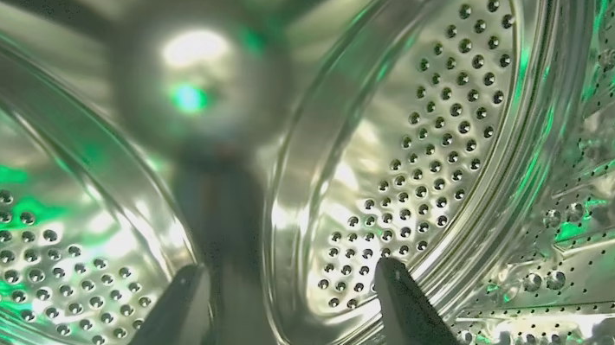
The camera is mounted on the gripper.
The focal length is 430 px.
Prompt: At what distance from the camera does pixel (332, 171) appear? In inches, please. Number only.
Response: 12.2

Prompt: What's the range from the camera to pixel (195, 97)? In inches, please. Number only.
Response: 10.3

Prompt: Estimate depth: pixel (513, 114). In inches, please. Number only.
Response: 13.3

Prompt: how far is pixel (469, 104) from pixel (195, 97) in real life
In inches, please. Number only.
Response: 8.2

Prompt: In this picture, how far from the camera is pixel (500, 311)? In inches, please. Number only.
Response: 12.3

Prompt: Guess how far pixel (271, 182) is from the lens. In inches, please. Number only.
Response: 11.4

Prompt: What's the range from the camera to pixel (469, 104)? In inches, please. Number only.
Response: 13.1

